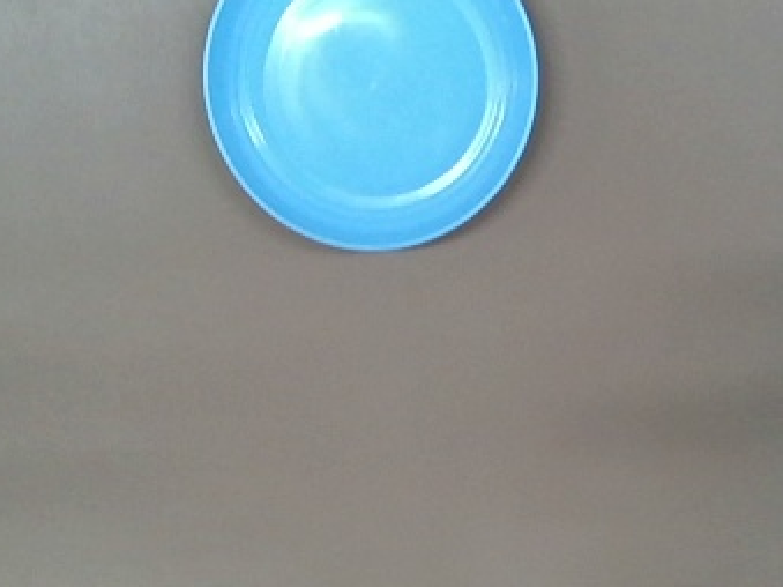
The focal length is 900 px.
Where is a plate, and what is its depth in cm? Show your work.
Position in the image: (373, 61)
Edges: (204, 77), (537, 77)
Size in the image = 537 - 204 = 333 px
Physical size: about 19.9 cm
Distance from the camera = focal length * physical size / size in the image = 900 * 19.9 / 333 = 53.8 cm
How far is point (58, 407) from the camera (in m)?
0.620
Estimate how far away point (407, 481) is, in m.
0.622
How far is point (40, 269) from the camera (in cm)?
59.4
